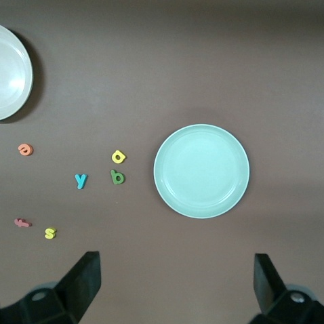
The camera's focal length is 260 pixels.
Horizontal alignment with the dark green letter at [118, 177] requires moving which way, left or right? To line up with the dark green letter at [118, 177], the gripper must shift left.
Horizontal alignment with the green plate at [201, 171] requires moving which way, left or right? To line up with the green plate at [201, 171], the gripper must shift right.
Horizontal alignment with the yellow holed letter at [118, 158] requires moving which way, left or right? To line up with the yellow holed letter at [118, 158], the gripper must shift left.
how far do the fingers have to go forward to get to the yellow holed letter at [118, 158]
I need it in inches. The forward distance from the fingertips along the gripper's pointing direction to the yellow holed letter at [118, 158] is 16.4 in.
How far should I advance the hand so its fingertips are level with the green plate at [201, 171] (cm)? Looking down the gripper's axis, the fingertips are behind the green plate at [201, 171] by 40.4 cm.
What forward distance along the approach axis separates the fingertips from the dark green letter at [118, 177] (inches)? The approach depth from the fingertips to the dark green letter at [118, 177] is about 16.4 in.
